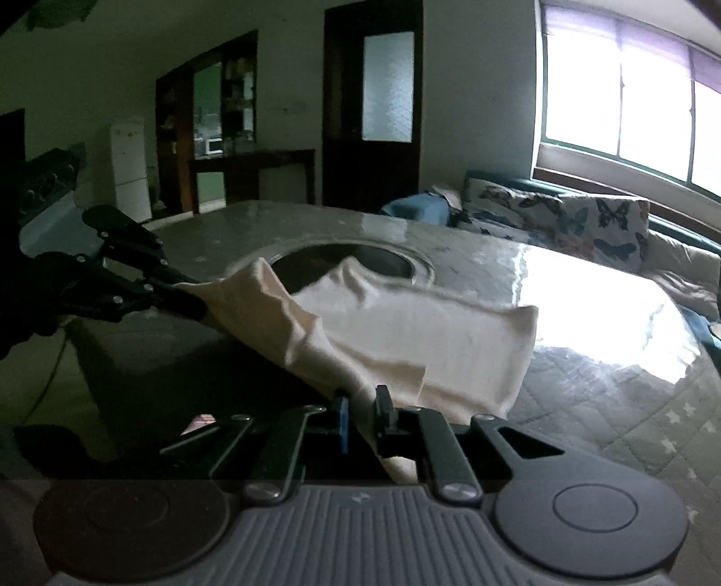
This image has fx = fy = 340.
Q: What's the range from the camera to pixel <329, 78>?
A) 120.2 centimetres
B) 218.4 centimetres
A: B
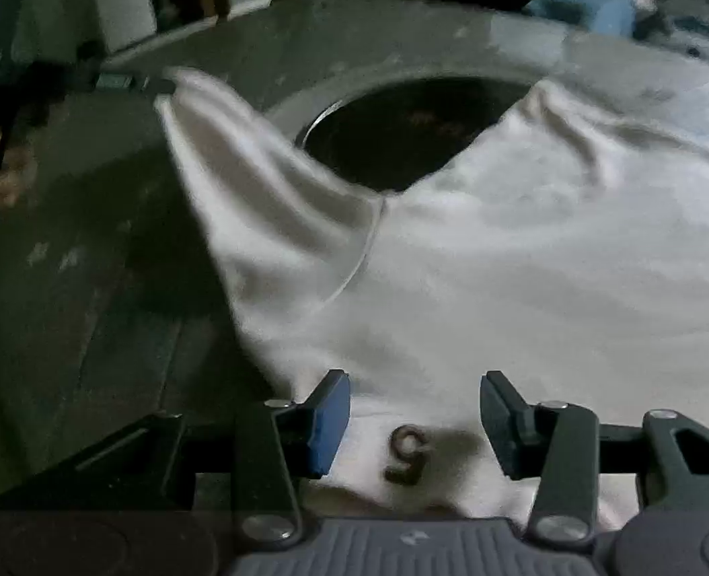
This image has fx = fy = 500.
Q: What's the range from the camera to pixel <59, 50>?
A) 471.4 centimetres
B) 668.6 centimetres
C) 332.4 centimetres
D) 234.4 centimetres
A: C
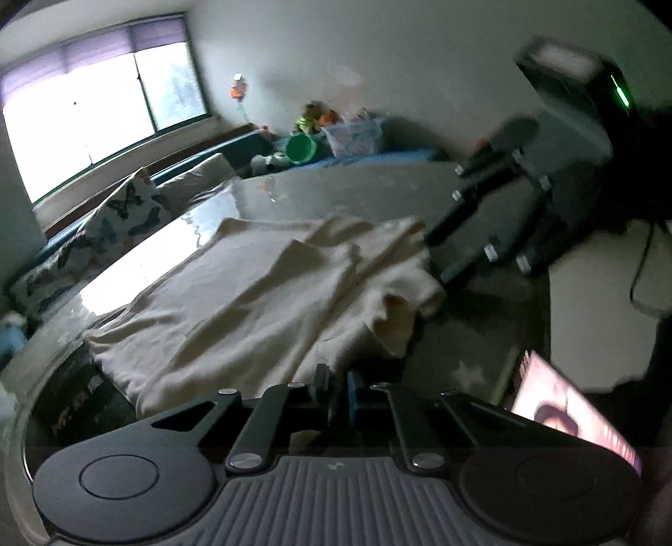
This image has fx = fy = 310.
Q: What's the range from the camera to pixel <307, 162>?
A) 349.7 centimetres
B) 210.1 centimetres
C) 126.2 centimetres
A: B
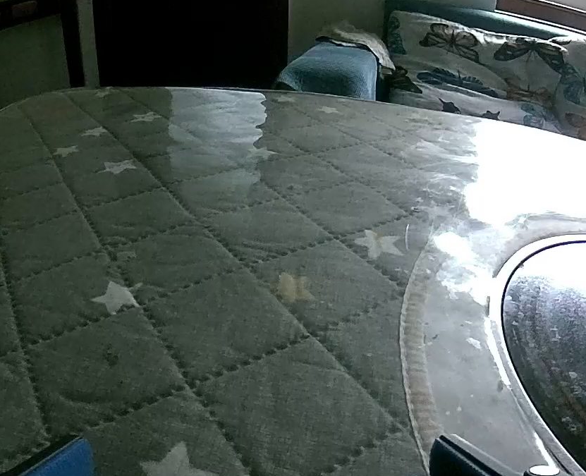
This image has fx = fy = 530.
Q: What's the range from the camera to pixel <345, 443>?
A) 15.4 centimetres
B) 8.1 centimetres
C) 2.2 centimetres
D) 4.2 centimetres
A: A
